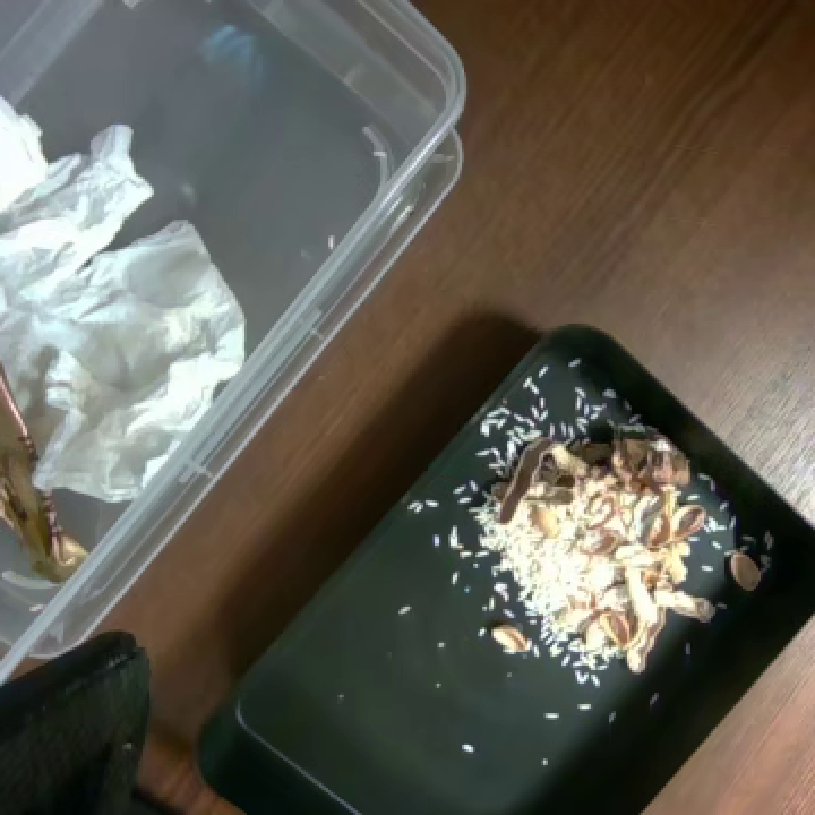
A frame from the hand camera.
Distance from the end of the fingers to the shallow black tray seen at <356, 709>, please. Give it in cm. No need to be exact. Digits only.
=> 31
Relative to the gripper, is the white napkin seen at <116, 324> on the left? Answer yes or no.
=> Yes
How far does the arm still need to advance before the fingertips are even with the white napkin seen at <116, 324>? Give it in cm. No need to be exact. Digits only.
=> 24
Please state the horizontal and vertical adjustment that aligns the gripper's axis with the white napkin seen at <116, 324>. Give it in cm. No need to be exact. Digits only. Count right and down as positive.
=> (-17, 3)
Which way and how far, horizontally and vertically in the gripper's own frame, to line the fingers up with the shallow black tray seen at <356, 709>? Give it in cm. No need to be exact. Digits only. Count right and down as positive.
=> (-7, 22)
